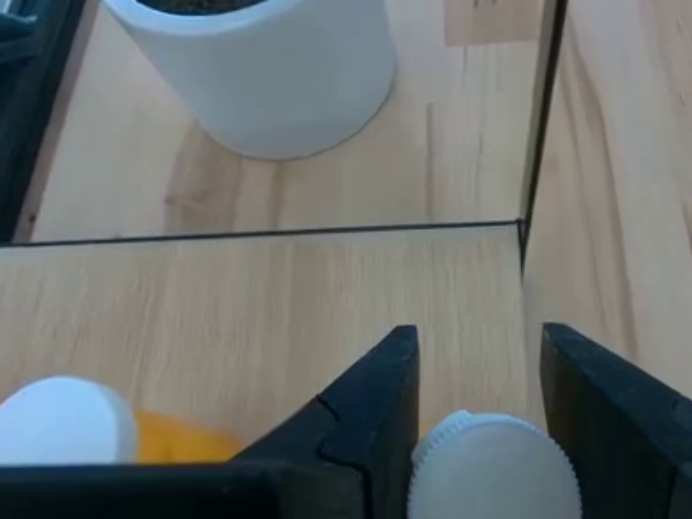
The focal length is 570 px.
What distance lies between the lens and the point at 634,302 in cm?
18.8

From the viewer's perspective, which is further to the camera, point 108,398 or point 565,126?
point 565,126

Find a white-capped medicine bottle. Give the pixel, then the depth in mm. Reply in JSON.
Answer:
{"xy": [491, 481], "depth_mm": 74}

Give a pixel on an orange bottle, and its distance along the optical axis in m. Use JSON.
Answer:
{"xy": [50, 433], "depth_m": 0.100}

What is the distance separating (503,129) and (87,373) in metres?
0.170

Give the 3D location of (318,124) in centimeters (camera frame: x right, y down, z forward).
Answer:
(-1.0, -5.2, 22.4)

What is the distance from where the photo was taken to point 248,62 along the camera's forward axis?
7.45 inches

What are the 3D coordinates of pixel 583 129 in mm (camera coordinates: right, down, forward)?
(95, -52, 219)

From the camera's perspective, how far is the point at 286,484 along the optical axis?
0.039m

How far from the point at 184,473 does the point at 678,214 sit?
0.209 meters

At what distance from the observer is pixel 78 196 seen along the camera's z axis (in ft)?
0.846

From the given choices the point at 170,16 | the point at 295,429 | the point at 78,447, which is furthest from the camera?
the point at 170,16

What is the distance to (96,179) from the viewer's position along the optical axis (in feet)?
0.853

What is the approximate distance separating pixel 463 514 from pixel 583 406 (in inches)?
0.90

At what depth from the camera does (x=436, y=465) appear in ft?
0.248

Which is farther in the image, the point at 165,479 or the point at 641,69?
the point at 641,69

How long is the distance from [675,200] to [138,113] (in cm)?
23.0

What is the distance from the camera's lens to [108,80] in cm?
28.1

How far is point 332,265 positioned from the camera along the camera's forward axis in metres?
0.170
